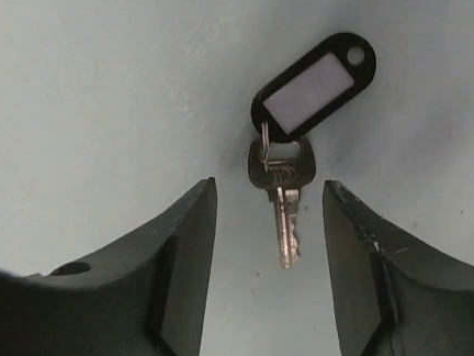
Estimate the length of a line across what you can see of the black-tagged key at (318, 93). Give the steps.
True size ≈ 2.2 cm
Edge pixels: (295, 63), (332, 112)
Size in pixels = sqrt((332 - 295)^2 + (112 - 63)^2) = 61 px
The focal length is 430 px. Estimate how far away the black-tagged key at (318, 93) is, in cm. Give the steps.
Distance = focal length * true size / size in pixels = 430 * 2.2 / 61 = 15.5 cm
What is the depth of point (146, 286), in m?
0.070
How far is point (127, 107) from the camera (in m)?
0.157
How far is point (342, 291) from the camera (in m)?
0.110
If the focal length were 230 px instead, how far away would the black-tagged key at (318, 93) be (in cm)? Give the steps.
Distance = focal length * true size / size in pixels = 230 * 2.2 / 61 = 8.3 cm
